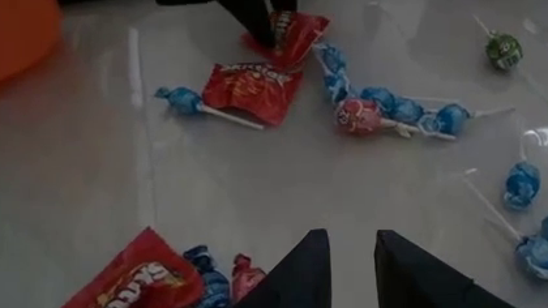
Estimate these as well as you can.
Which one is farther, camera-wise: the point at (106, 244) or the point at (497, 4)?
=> The point at (497, 4)
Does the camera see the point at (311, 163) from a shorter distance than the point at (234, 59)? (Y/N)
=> Y
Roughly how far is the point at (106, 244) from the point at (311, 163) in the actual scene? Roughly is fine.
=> 0.14 meters
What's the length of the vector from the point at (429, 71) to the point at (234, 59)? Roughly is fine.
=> 0.17 meters
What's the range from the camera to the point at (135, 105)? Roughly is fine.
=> 0.36 meters
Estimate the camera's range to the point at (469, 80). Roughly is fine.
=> 0.35 meters
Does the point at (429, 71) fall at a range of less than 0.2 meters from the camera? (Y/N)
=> N
